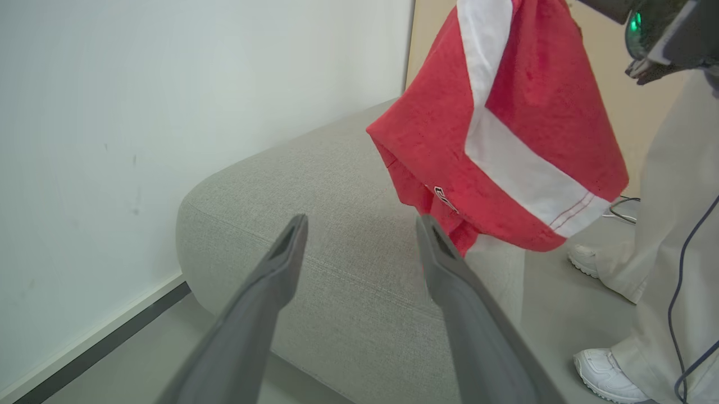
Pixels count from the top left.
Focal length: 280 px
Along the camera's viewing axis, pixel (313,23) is 76 centimetres out.
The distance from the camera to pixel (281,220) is 39 centimetres.
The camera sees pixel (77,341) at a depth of 46 centimetres.
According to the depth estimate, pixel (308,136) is 67 centimetres from the camera.
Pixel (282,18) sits 66 centimetres from the camera.
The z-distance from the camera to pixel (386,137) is 24 centimetres.
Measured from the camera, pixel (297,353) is 41 centimetres away.
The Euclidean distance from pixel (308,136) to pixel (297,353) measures 48 centimetres.
